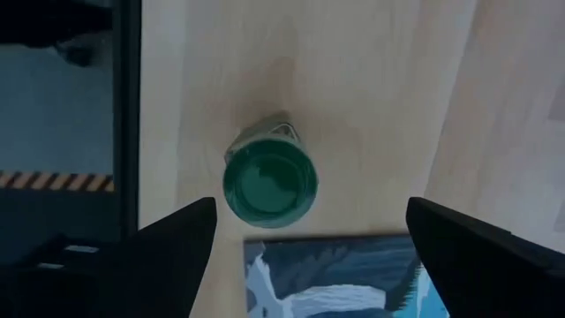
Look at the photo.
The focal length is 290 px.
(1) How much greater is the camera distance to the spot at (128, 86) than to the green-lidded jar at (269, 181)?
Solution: About 97 millimeters.
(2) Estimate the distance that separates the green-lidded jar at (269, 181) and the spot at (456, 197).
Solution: My estimate is 208 millimeters.
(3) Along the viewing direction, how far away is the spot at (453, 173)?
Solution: Close to 250 millimeters.
